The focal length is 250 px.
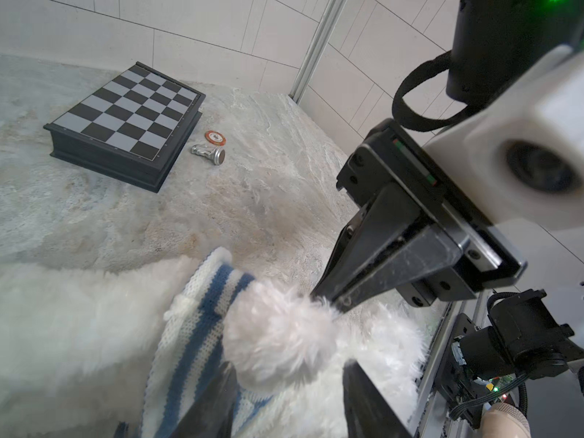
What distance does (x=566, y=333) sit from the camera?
28.8 cm

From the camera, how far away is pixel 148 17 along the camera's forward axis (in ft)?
1.606

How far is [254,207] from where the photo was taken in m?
0.417

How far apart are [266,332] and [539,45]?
17.4cm

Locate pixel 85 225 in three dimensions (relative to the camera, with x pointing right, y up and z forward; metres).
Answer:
(-0.232, -0.007, 0.271)

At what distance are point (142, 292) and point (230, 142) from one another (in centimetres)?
41.9

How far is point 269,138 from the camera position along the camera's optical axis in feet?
1.930

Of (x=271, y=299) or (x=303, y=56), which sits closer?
(x=271, y=299)

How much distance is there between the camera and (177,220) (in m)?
0.331

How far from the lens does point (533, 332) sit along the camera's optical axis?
1.020 ft

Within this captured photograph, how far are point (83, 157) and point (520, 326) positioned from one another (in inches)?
23.94

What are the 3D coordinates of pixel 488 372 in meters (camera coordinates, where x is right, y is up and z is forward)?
(0.298, -0.218, 0.361)

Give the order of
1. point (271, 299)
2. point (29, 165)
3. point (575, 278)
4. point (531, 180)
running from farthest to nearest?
point (575, 278), point (29, 165), point (271, 299), point (531, 180)

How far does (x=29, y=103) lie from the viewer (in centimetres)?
34.1

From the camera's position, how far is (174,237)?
1.025 feet

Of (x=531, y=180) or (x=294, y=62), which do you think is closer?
(x=531, y=180)

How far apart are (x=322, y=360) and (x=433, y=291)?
102 mm

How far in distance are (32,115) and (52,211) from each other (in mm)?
165

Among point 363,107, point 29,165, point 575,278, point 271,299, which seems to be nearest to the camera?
point 271,299

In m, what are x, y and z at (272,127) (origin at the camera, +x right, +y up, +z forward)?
(-0.052, 0.214, 0.632)

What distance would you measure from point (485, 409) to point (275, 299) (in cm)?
45.4

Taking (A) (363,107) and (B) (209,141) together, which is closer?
(B) (209,141)

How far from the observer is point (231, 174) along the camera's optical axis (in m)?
0.444
